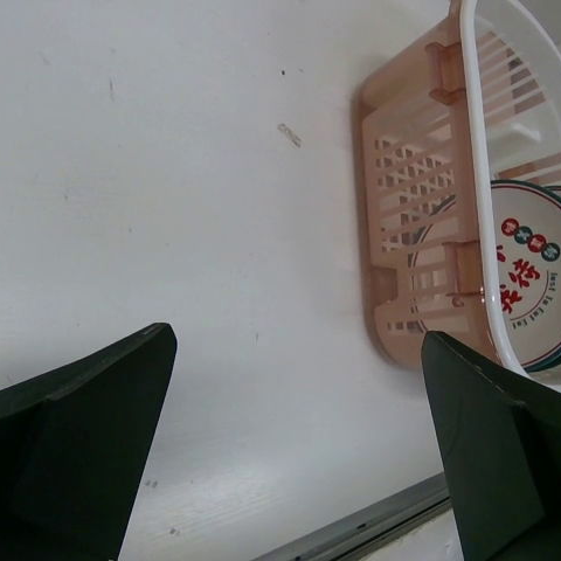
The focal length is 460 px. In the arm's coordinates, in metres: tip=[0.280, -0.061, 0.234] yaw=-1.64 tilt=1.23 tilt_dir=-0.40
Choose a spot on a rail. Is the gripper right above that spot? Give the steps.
Rail: pixel (373, 526)
Going straight down, the gripper lands at: (91, 360)
Error right in the image: about 0.294 m
Error up in the image: about -0.159 m
Image right, in the arm's axes = (cos(yaw), sin(yaw)) = (cos(-1.64), sin(-1.64)) = (-0.069, -0.998)
Image up, in the arm's axes = (-sin(yaw), cos(yaw)) = (0.998, -0.069)
Move = error right * image right + error up * image up = 0.294 * (-0.069, -0.998) + (-0.159) * (0.998, -0.069) = (-0.179, -0.282) m
Goal = tip + move = (0.280, -0.061) + (-0.179, -0.282) = (0.101, -0.343) m
Length of the move = sqrt((-0.179)^2 + (-0.282)^2) = 0.334 m
Lined up (within 0.02 m)? 0.334 >= 0.02, so no
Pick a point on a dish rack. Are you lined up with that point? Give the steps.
Dish rack: pixel (408, 199)
Going straight down, the gripper lands at: (91, 360)
Error right in the image: about 0.253 m
Error up in the image: about 0.163 m
Image right, in the arm's axes = (cos(yaw), sin(yaw)) = (cos(-1.64), sin(-1.64)) = (-0.069, -0.998)
Image up, in the arm's axes = (-sin(yaw), cos(yaw)) = (0.998, -0.069)
Move = error right * image right + error up * image up = 0.253 * (-0.069, -0.998) + 0.163 * (0.998, -0.069) = (0.145, -0.264) m
Goal = tip + move = (0.280, -0.061) + (0.145, -0.264) = (0.425, -0.325) m
Length of the move = sqrt(0.145^2 + (-0.264)^2) = 0.301 m
Lined up (within 0.02 m)? 0.301 >= 0.02, so no
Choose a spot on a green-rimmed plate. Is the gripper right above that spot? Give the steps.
Green-rimmed plate: pixel (539, 275)
Going straight down, the gripper lands at: (91, 360)
Error right in the image: about 0.359 m
Error up in the image: about 0.090 m
Image right, in the arm's axes = (cos(yaw), sin(yaw)) = (cos(-1.64), sin(-1.64)) = (-0.069, -0.998)
Image up, in the arm's axes = (-sin(yaw), cos(yaw)) = (0.998, -0.069)
Move = error right * image right + error up * image up = 0.359 * (-0.069, -0.998) + 0.090 * (0.998, -0.069) = (0.065, -0.364) m
Goal = tip + move = (0.280, -0.061) + (0.065, -0.364) = (0.345, -0.425) m
Length of the move = sqrt(0.065^2 + (-0.364)^2) = 0.370 m
Lined up (within 0.02 m)? 0.370 >= 0.02, so no
